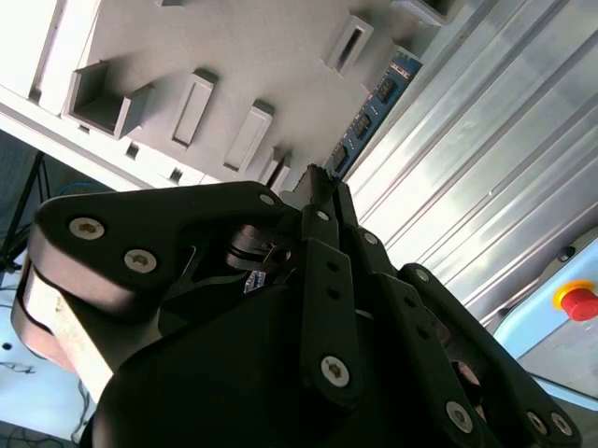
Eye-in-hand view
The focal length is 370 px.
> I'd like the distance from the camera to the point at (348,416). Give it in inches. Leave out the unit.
2.5
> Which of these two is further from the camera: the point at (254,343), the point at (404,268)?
point at (404,268)
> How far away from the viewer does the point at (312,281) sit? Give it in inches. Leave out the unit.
3.4
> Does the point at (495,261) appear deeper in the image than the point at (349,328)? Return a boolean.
True
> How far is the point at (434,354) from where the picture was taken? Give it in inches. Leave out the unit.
3.2
